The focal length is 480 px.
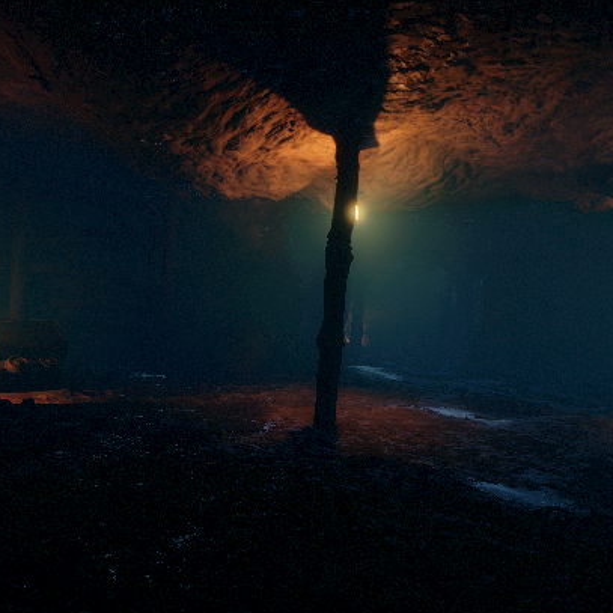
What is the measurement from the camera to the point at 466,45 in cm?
586

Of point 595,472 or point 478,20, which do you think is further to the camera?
point 595,472

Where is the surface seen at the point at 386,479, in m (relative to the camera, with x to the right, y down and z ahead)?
(0.82, 1.82, 4.99)

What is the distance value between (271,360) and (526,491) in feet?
31.9

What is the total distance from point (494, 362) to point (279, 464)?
14.2 m

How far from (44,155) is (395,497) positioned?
10.9 m

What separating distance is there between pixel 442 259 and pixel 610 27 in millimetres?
15146

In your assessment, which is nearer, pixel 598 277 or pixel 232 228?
pixel 232 228

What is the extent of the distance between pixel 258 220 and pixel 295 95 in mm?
6159

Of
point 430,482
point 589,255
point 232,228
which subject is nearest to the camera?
point 430,482

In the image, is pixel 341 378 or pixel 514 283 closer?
pixel 341 378

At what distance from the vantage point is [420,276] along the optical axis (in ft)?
90.3

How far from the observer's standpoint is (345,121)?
7.98 m

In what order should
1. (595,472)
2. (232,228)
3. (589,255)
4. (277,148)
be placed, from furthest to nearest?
1. (589,255)
2. (232,228)
3. (277,148)
4. (595,472)

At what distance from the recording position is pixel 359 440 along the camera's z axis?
706 centimetres

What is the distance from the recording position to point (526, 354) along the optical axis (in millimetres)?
17415

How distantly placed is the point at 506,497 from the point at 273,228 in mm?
10032

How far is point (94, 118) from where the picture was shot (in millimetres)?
7265

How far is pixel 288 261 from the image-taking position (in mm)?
15598

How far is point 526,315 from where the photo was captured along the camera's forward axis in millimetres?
17562

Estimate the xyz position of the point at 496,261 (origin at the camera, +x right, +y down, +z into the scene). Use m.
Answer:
(6.51, -1.48, 18.00)

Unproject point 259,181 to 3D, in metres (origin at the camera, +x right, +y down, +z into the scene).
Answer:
(-1.06, -2.65, 10.69)

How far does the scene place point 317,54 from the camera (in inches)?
256
